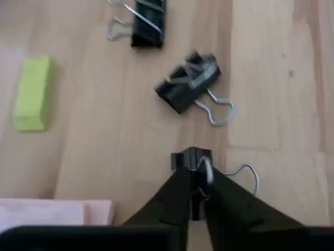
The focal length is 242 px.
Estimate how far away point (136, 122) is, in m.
0.137
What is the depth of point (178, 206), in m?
0.069
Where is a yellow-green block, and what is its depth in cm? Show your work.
Pixel: (32, 93)
Edge pixels: (28, 131), (39, 57)
Size in the image = √((39 - 28)² + (131 - 57)²) = 75 px
Physical size ≈ 4.8 cm
Depth = focal length × physical size / size in the image = 242 × 4.8 / 75 = 15.5 cm
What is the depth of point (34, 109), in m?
0.144
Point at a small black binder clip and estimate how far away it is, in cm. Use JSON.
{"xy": [188, 158], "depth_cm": 11.8}
